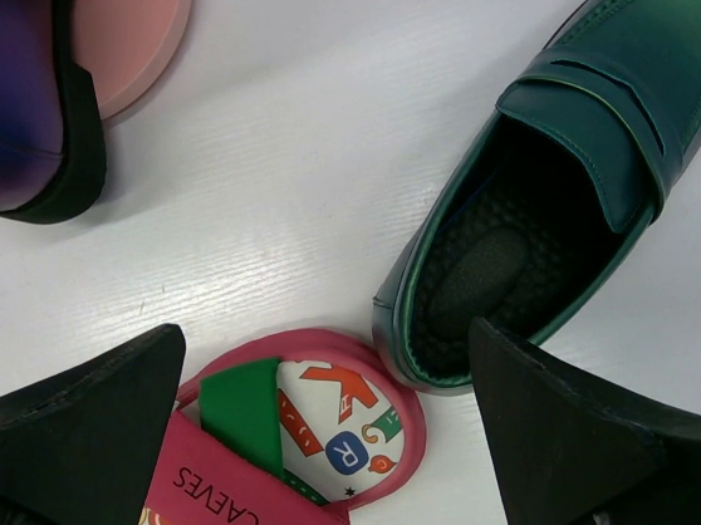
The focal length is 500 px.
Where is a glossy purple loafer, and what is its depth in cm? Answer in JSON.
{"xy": [19, 123], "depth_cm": 23.2}
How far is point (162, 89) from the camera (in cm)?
31.7
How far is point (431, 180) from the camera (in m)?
0.296
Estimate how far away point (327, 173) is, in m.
0.303
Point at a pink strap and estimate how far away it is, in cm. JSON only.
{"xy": [243, 515], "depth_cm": 22.8}
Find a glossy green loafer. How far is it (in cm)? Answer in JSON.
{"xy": [578, 158], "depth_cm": 19.6}
